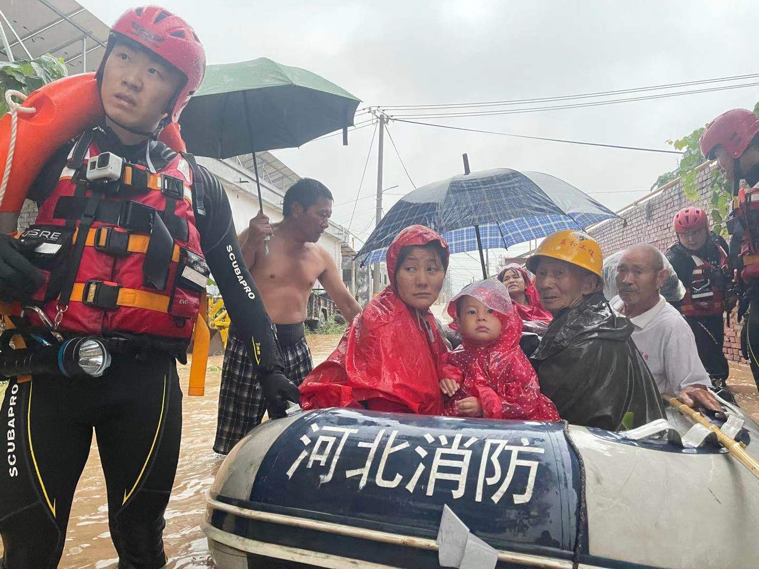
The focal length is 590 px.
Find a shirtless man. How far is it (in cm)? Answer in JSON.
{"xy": [279, 300], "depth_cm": 279.4}
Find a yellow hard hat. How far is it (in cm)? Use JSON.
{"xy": [570, 251], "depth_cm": 208.7}
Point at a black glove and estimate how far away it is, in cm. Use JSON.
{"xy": [278, 393], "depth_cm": 180.5}
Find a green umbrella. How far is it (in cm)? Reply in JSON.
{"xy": [262, 109], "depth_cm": 292.8}
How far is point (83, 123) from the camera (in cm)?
156.2
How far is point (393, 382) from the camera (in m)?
1.88
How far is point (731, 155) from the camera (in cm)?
263.5
